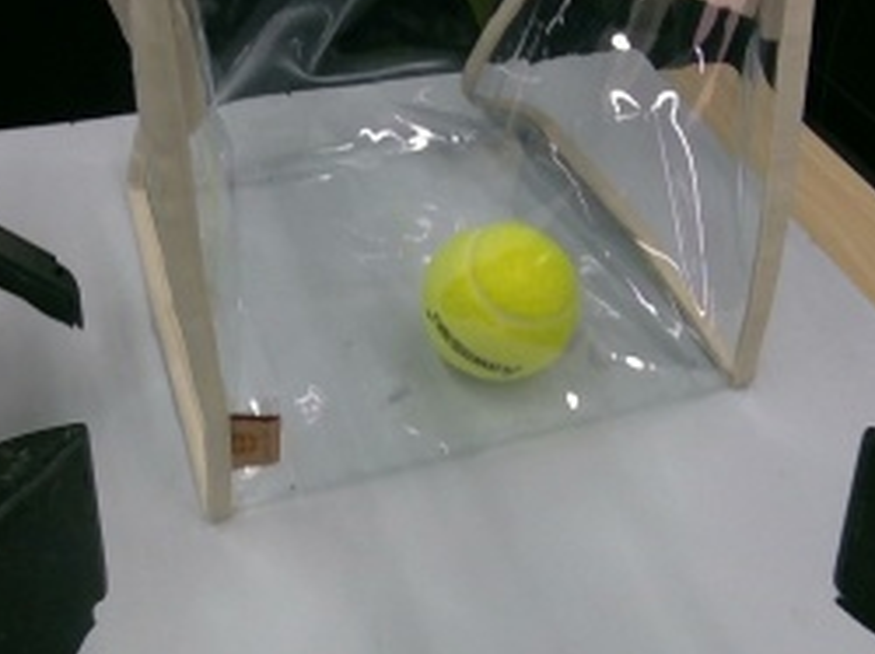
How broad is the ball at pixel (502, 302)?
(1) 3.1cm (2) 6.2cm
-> 2
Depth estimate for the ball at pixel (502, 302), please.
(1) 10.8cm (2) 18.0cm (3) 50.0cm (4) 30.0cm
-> 4
